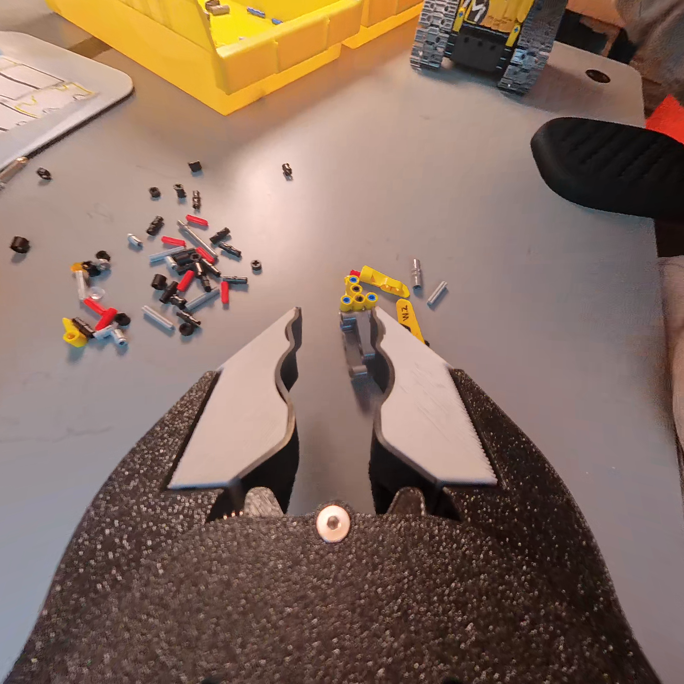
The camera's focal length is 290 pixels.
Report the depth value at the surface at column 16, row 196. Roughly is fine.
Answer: 8in
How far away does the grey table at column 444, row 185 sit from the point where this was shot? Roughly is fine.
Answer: 11in
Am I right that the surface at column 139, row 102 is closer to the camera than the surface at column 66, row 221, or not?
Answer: Nope
